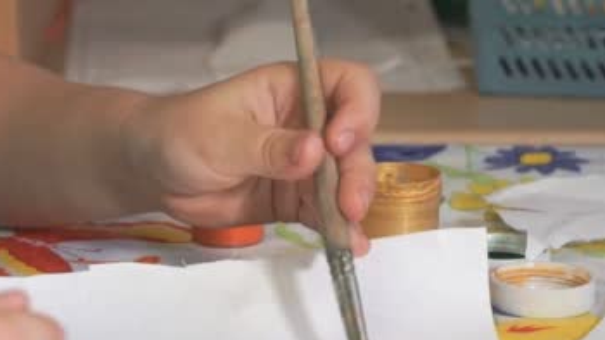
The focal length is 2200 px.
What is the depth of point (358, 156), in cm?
81.3
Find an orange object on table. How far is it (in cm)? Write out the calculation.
Pixel: (229, 237)
Endpoints: (192, 237), (263, 235)
Size in the image = sqrt((263 - 192)^2 + (237 - 235)^2) = 71 px
Real size ≈ 2.9 cm
Distance = focal length * real size / size in the image = 2200 * 2.9 / 71 = 89.9 cm
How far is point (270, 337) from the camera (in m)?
0.763
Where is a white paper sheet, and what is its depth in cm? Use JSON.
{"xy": [254, 339], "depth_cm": 76.3}
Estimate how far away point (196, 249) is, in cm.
90.0
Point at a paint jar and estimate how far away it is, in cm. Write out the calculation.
Pixel: (405, 201)
Endpoints: (369, 237), (434, 168)
Size in the image = sqrt((434 - 369)^2 + (237 - 168)^2) = 95 px
Real size ≈ 3.7 cm
Distance = focal length * real size / size in the image = 2200 * 3.7 / 95 = 85.7 cm
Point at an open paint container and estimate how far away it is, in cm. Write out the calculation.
Pixel: (541, 290)
Endpoints: (490, 287), (595, 292)
Size in the image = sqrt((595 - 490)^2 + (292 - 287)^2) = 105 px
Real size ≈ 3.9 cm
Distance = focal length * real size / size in the image = 2200 * 3.9 / 105 = 81.7 cm
